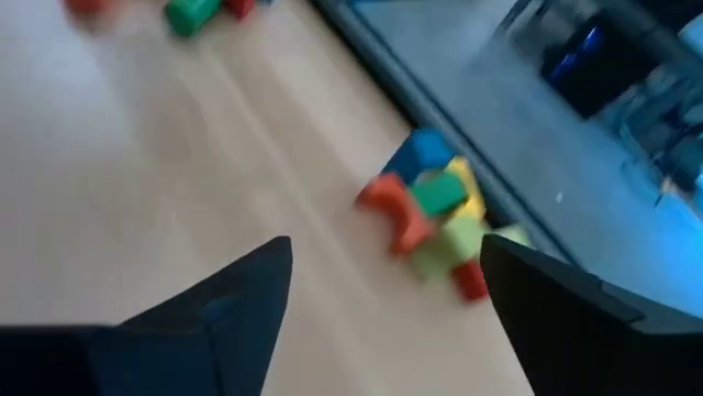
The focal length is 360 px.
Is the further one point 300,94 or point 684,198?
point 684,198

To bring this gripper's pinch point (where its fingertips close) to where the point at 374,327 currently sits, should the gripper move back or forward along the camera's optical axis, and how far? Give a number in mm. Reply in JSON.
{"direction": "forward", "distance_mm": 148}

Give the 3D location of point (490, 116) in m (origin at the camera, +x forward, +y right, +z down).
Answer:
(1.976, 0.782, -0.440)

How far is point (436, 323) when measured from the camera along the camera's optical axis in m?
0.277

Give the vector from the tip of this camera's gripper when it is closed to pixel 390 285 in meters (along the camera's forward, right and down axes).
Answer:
(0.170, 0.021, 0.052)

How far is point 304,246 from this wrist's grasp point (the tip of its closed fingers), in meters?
0.169

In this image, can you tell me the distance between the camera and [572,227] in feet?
5.780

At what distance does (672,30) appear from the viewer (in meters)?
1.931

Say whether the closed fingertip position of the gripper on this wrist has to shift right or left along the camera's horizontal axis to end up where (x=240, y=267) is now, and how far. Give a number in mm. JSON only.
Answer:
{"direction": "left", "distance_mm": 36}

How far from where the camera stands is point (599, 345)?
62mm

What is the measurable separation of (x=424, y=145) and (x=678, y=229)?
262.6 cm

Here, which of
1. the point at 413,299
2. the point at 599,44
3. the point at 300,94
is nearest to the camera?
the point at 413,299

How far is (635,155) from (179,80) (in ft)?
9.562

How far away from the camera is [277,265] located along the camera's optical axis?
90mm

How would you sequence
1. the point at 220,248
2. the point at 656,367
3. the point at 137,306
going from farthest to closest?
the point at 220,248, the point at 137,306, the point at 656,367

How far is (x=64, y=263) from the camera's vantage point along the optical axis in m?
0.210

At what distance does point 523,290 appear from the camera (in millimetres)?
85

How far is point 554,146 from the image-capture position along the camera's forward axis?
205.9 cm

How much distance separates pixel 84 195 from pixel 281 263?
8.29 inches

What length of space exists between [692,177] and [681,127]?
1.146 ft

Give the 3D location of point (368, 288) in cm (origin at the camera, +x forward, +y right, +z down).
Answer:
(27.2, 1.4, 7.1)

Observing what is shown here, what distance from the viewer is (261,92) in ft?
1.093

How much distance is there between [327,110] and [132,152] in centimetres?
17.4

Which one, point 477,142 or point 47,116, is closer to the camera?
point 47,116

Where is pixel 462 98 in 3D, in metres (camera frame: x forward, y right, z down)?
(1.964, 0.624, -0.534)
